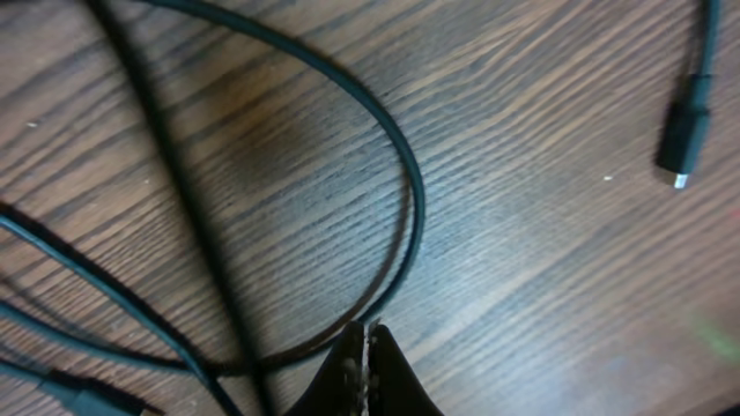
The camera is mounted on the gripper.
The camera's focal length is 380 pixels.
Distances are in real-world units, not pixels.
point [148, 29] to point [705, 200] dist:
21.5 centimeters
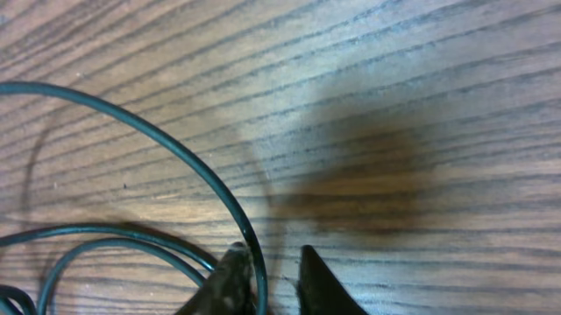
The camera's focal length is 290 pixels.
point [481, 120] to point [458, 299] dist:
6.5 centimeters
